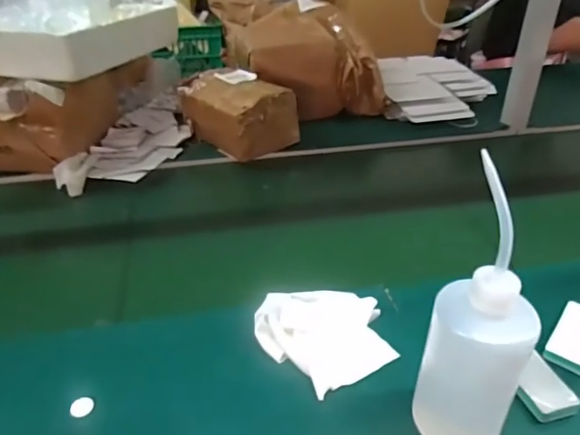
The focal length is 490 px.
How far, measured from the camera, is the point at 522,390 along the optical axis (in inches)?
18.19

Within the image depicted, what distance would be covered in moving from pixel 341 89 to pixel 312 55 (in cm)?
9.4

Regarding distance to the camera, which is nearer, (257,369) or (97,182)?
(257,369)

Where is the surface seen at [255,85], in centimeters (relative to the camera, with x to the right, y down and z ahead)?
(-6.4, -24.3, 90.4)

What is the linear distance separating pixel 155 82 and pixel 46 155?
0.366 m

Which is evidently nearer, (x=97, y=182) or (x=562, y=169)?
(x=97, y=182)

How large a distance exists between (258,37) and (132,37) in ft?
0.868

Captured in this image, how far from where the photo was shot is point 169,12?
3.316 ft

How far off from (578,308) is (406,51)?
139.8 cm

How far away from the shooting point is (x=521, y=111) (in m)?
0.986

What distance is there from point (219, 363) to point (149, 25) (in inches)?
29.16

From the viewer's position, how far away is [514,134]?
100.0cm

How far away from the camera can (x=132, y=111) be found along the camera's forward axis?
1040 millimetres

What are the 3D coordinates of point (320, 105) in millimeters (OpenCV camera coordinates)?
(62, -231, 1014)

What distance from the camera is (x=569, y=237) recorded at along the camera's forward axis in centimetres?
67.6

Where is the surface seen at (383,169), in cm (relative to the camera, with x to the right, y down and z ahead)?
(19.8, -10.2, 103.8)

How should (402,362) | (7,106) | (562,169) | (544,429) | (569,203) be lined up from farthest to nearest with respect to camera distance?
(562,169) → (7,106) → (569,203) → (402,362) → (544,429)

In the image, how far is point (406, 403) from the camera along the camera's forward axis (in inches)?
18.30

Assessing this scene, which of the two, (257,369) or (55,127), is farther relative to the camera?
(55,127)

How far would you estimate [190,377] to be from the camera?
0.474m

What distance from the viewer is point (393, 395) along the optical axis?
473mm

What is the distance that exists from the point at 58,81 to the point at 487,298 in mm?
740

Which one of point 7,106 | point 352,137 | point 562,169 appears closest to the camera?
point 7,106
